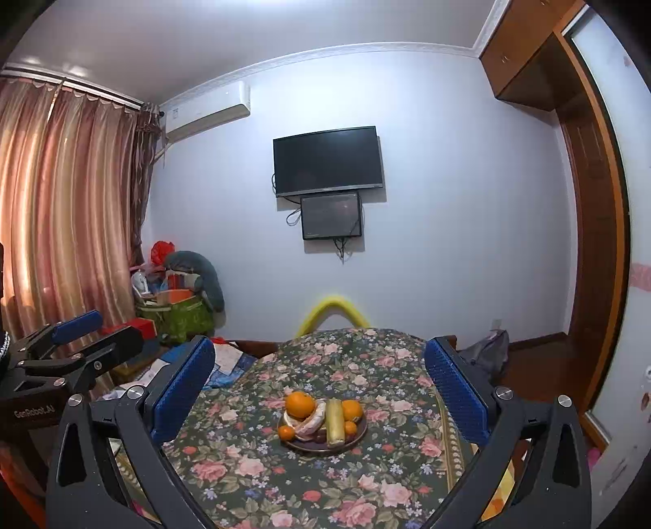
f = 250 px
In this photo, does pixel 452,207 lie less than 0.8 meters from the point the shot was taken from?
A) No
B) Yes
A

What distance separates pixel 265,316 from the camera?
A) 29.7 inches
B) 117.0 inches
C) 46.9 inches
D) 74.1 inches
D

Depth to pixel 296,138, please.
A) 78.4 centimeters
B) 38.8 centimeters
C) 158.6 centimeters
C

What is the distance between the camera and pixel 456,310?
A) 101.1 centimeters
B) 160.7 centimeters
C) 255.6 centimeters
B

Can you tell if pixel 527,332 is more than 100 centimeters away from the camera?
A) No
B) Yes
B

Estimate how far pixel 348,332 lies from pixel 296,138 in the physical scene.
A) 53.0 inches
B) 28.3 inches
A

